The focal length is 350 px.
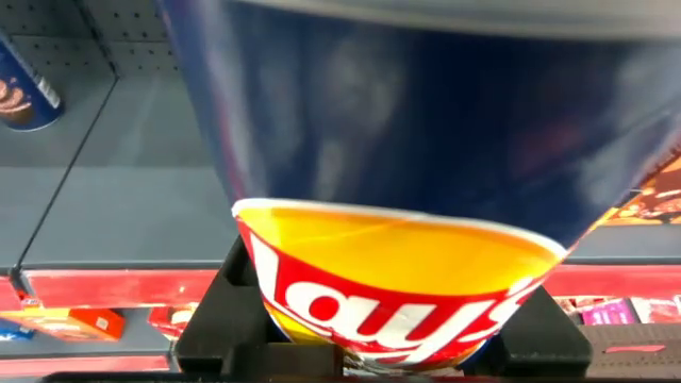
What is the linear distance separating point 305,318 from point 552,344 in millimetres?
52

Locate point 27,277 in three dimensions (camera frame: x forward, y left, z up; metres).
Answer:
(0.316, 0.287, -0.077)

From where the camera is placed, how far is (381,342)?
6.5cm

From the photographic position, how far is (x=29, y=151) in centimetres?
38.7

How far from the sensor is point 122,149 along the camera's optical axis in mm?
392

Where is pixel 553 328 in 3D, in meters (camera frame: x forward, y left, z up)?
(0.075, -0.047, -0.029)

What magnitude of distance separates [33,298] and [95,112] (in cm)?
22.0

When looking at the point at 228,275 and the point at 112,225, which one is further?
the point at 112,225

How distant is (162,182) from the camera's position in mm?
372

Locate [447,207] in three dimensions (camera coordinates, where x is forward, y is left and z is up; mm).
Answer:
(44, -14, -2)

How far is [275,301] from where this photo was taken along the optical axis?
67 millimetres

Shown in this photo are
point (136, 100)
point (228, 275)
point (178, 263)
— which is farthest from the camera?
point (136, 100)

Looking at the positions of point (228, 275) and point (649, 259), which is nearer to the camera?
point (228, 275)

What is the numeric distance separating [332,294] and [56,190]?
0.424 m

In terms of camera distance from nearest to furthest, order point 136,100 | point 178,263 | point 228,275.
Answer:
1. point 228,275
2. point 178,263
3. point 136,100

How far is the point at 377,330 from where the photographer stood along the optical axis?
0.063 meters

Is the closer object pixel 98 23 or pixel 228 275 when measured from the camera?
pixel 228 275

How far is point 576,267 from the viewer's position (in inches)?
14.56

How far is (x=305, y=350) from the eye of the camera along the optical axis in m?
0.067

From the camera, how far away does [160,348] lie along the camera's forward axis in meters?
0.666

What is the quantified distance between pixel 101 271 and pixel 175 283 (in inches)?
2.62

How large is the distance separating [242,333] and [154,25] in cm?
44.6
